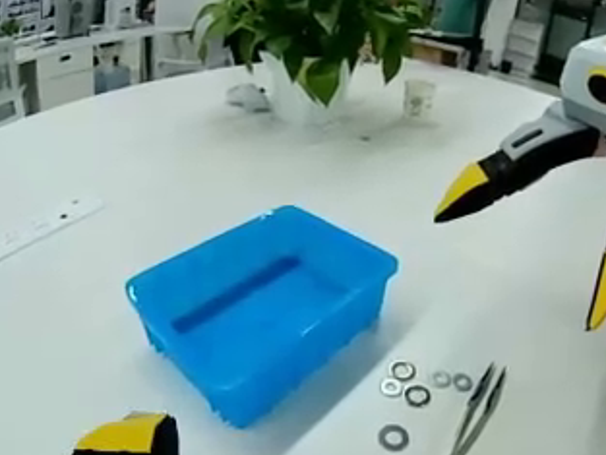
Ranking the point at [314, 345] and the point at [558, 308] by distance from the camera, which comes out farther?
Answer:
the point at [558, 308]
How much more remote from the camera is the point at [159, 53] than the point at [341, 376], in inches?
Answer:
107.8 inches
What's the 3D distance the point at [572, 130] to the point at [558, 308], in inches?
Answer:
7.2 inches
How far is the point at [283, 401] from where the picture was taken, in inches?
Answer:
10.0 inches
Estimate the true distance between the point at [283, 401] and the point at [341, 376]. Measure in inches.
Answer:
1.8 inches
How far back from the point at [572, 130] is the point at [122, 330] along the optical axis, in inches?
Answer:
2.6 inches
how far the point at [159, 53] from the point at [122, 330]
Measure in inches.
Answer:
128.7 inches
